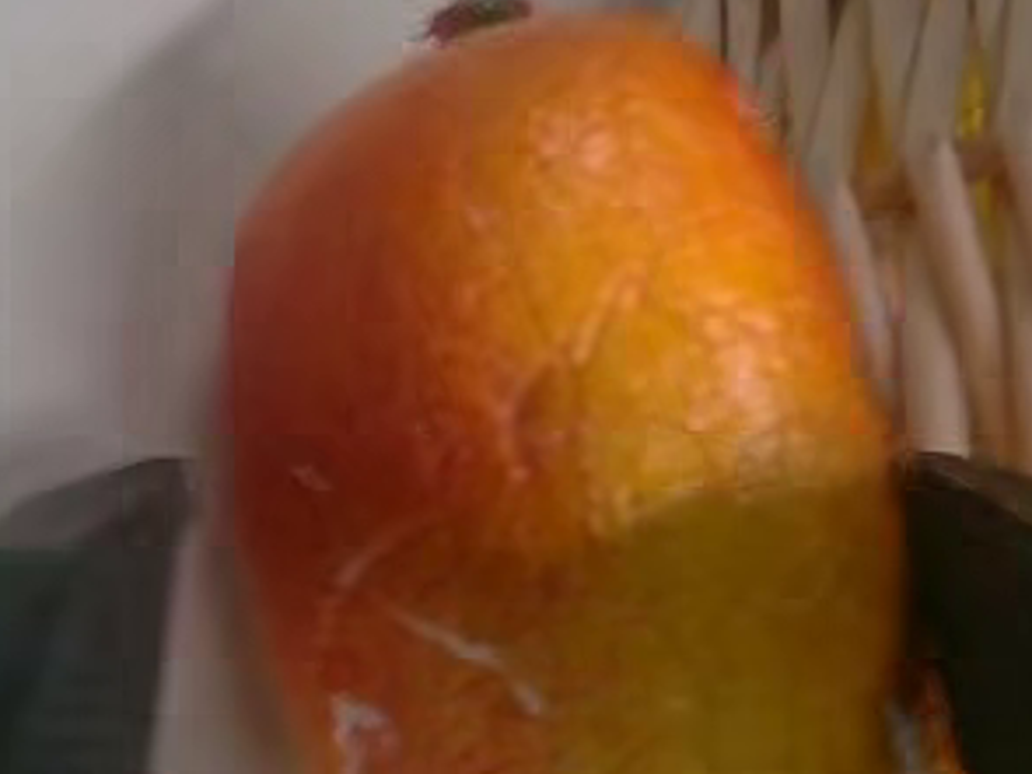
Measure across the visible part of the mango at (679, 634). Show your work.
Real span ≈ 4.2 cm
Endpoints: (284, 725), (901, 584)
Span in pixels = √((901 − 284)² + (725 − 584)²) = 633 px
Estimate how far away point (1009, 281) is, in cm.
11.6
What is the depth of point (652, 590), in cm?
8.3
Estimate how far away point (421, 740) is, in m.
0.087
